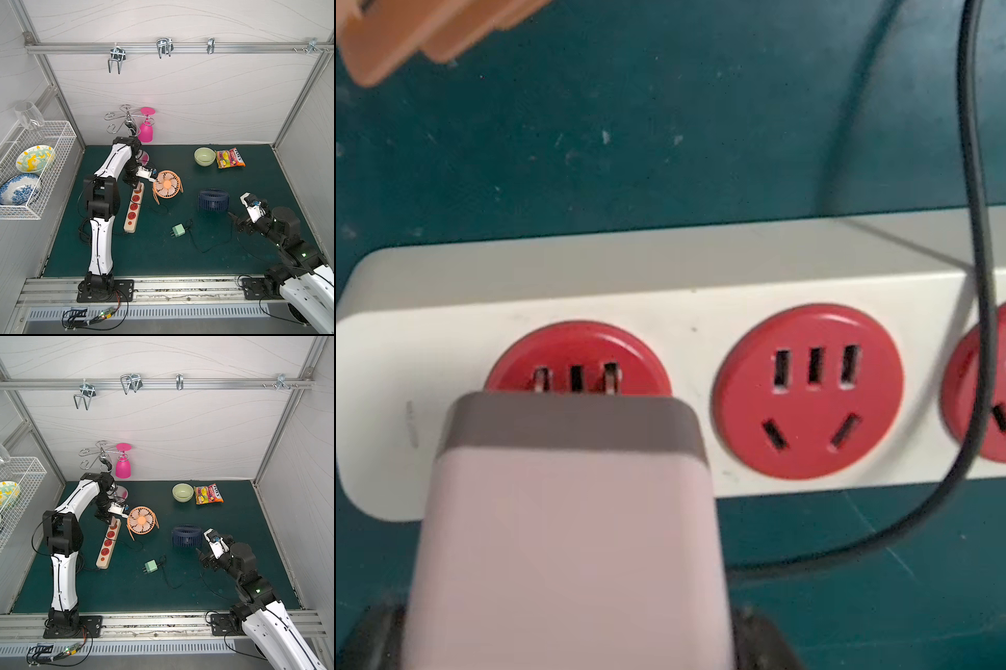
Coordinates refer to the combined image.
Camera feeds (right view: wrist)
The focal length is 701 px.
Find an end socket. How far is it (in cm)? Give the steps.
Pixel: (576, 352)
Edge pixels: (501, 355), (658, 360)
Span in pixels = sqrt((658 - 501)**2 + (360 - 355)**2) = 157 px
Physical span ~ 2.9 cm
Depth = focal length * physical span / span in pixels = 701 * 2.9 / 157 = 12.9 cm
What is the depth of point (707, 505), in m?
0.096
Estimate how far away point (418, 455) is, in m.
0.137
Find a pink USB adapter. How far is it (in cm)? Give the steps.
Pixel: (566, 578)
Edge pixels: (409, 594), (729, 603)
Span in pixels = sqrt((729 - 409)**2 + (603 - 594)**2) = 320 px
Physical span ~ 3.9 cm
Depth = focal length * physical span / span in pixels = 701 * 3.9 / 320 = 8.5 cm
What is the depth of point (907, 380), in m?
0.135
